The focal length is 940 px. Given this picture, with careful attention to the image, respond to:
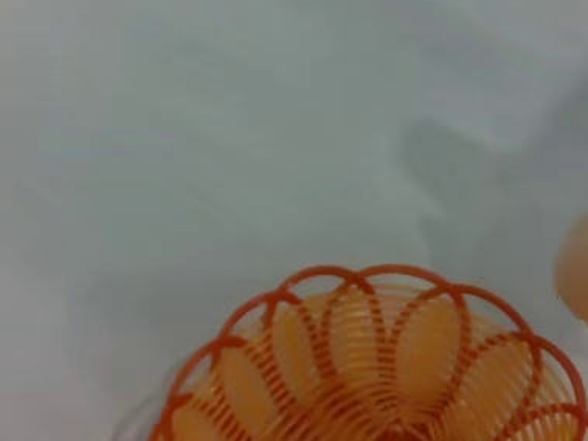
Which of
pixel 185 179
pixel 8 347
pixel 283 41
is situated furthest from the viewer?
pixel 283 41

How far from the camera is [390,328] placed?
1.152 ft

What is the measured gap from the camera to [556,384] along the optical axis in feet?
1.160

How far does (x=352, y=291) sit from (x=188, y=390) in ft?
0.254

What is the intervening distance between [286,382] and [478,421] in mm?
72

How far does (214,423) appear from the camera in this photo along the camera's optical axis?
305 millimetres

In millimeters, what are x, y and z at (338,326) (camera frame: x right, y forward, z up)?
(16, 343, -38)

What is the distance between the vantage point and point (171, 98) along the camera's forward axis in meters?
0.457

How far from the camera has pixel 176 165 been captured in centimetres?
42.6

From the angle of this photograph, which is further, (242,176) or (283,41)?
(283,41)

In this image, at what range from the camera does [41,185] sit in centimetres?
39.4

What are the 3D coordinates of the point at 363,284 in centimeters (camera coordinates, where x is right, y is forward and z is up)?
(2.5, 34.2, -2.3)

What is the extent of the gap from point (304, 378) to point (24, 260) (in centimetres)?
12.0

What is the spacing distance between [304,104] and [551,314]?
158mm

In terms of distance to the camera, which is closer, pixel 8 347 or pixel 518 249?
pixel 8 347

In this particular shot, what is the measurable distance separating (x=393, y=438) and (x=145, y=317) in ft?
0.340

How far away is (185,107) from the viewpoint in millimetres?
455

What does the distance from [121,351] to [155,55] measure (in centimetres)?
18.4

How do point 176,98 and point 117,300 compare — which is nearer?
point 117,300

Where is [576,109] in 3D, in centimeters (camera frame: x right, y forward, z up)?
(16.2, 55.2, 6.4)

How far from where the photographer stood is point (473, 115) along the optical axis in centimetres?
52.0

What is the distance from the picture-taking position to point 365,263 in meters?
0.419

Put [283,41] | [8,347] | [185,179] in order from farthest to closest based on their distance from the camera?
[283,41]
[185,179]
[8,347]
